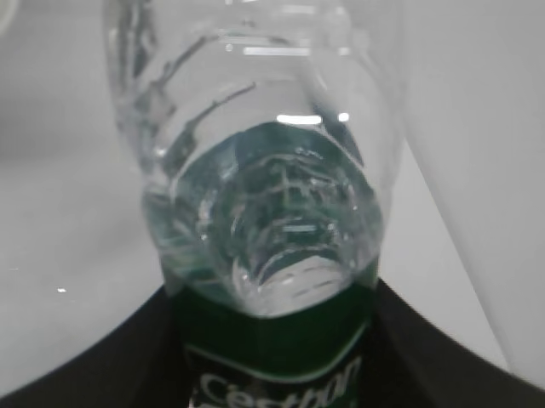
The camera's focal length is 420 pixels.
depth gap point <530, 235> vs point <114, 236>: 23.0 centimeters.
depth of point <278, 388>: 7.9 centimeters.
depth at point <278, 65>: 36.7 centimeters.
point <285, 373> depth: 7.7 centimeters.
point <393, 188> depth (from camera): 48.6 centimeters.
point <278, 388> distance from point <393, 188>: 43.2 centimeters.
point <86, 242> camera range: 22.9 centimeters.
